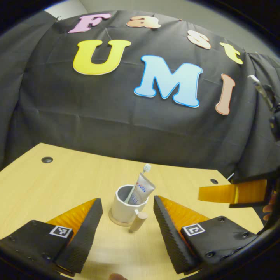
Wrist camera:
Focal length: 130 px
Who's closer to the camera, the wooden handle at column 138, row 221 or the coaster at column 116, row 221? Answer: The wooden handle.
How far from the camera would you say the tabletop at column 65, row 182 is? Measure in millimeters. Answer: 409 millimeters.
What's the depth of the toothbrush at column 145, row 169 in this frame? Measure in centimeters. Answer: 35.2 centimeters.
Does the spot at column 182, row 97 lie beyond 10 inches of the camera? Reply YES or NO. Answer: YES.
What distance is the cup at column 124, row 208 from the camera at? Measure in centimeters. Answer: 27.3 centimeters.
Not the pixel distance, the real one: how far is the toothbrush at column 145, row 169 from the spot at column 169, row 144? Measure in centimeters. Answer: 49.7 centimeters.
